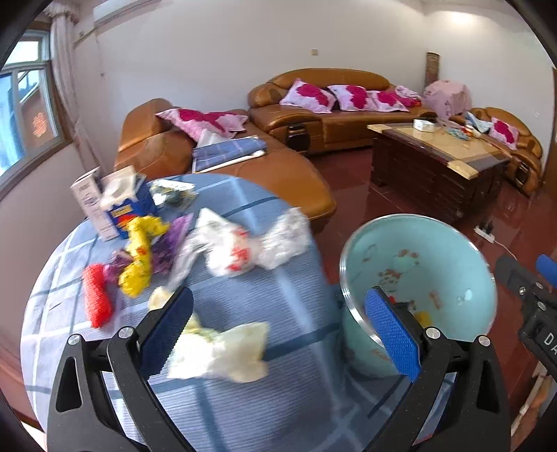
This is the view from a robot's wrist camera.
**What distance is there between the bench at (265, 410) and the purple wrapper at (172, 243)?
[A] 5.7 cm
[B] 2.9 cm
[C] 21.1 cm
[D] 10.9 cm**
C

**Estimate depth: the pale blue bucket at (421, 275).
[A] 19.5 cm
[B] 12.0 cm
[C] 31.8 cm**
C

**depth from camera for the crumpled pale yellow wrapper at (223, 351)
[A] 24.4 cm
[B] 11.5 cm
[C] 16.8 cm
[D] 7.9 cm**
B

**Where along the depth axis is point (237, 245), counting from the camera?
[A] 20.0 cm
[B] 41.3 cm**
A

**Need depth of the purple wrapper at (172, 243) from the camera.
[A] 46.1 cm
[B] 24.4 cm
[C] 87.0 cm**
B

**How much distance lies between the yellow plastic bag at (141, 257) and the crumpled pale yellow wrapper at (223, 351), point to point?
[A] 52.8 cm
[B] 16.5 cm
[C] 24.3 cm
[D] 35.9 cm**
B

